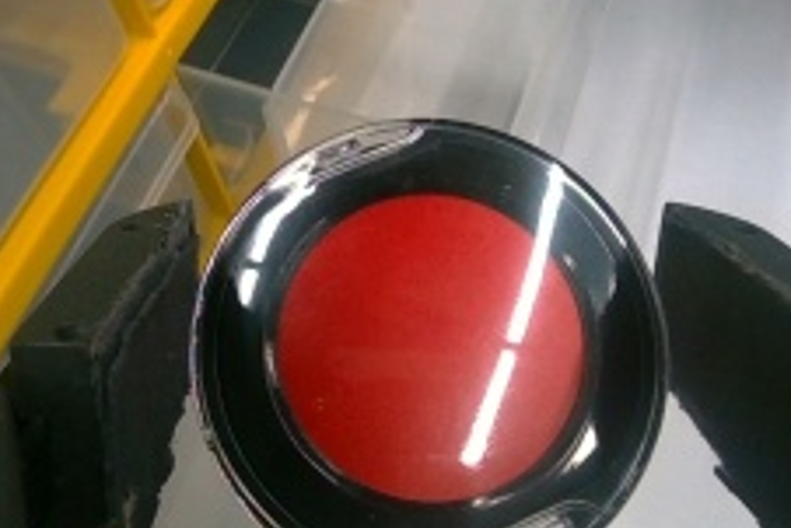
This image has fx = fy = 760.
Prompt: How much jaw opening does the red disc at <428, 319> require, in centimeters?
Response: around 3 cm

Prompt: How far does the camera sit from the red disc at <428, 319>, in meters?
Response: around 0.09 m

